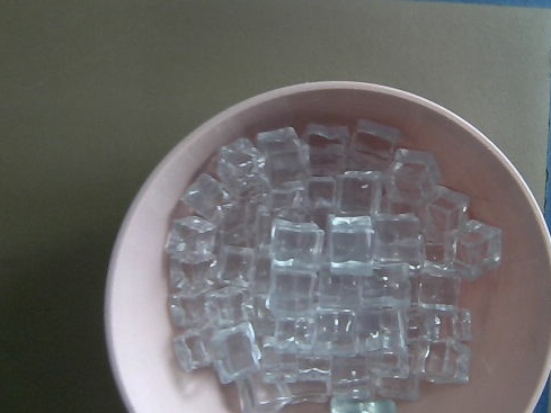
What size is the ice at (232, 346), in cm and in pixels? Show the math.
True size ≈ 2.7 cm
Edges: (227, 328), (242, 376)
Apparent size = √((242 − 227)² + (376 − 328)²) = 50 px
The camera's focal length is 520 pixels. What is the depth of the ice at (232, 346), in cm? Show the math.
Depth = focal length × true size ÷ apparent size = 520 × 2.7 ÷ 50 = 28.1 cm
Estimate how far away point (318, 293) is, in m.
0.268
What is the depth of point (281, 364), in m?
0.275
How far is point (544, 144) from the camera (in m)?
0.338
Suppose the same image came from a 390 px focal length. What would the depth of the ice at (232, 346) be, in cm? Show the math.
Depth = focal length × true size ÷ apparent size = 390 × 2.7 ÷ 50 = 21.1 cm
